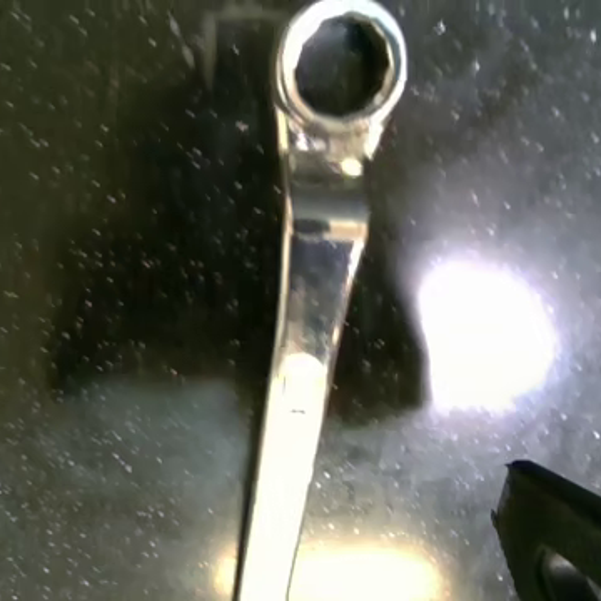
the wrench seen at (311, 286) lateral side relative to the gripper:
Right
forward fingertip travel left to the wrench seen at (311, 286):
1.9 cm
